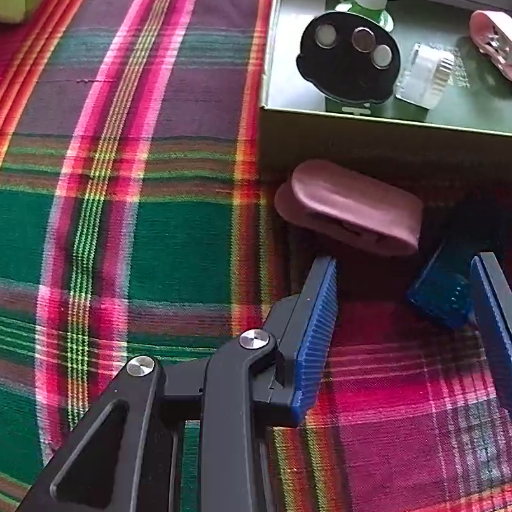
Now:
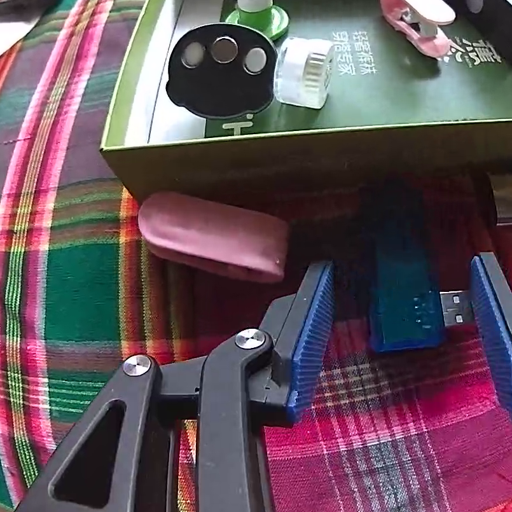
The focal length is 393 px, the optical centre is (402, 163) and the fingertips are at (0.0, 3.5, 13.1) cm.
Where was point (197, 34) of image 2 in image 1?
[331, 18]
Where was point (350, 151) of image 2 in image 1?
[462, 149]
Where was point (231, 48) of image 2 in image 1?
[370, 39]
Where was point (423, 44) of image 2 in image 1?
[508, 70]
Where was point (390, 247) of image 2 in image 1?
[477, 237]
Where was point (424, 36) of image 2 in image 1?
[509, 63]
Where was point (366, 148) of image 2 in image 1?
[473, 149]
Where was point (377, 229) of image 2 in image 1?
[470, 220]
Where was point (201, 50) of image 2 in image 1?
[334, 34]
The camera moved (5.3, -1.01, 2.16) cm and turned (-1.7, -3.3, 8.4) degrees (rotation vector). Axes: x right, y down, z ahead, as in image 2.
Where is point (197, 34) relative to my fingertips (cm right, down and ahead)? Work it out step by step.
Match in image 1: (331, 18)
Lens distortion: too large to triangulate
Depth by eye ≈ 13.9 cm
Right of the camera ≈ -8.4 cm
Down from the camera ≈ -5.3 cm
From the fingertips = (right, down, depth) - fingertips = (-8.4, -5.3, 13.9) - (0.0, 3.5, 13.1) = (-8.4, -8.8, 0.8) cm
Is that point where the fingertips would close? no
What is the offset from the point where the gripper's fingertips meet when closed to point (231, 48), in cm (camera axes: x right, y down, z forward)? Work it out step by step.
Match in image 1: (370, 39)
Lens distortion: too large to triangulate
Depth by eye ≈ 13.6 cm
Right of the camera ≈ -6.5 cm
Down from the camera ≈ -4.4 cm
From the fingertips = (right, down, depth) - fingertips = (-6.5, -4.4, 13.6) - (0.0, 3.5, 13.1) = (-6.5, -7.9, 0.5) cm
Is that point where the fingertips would close? no
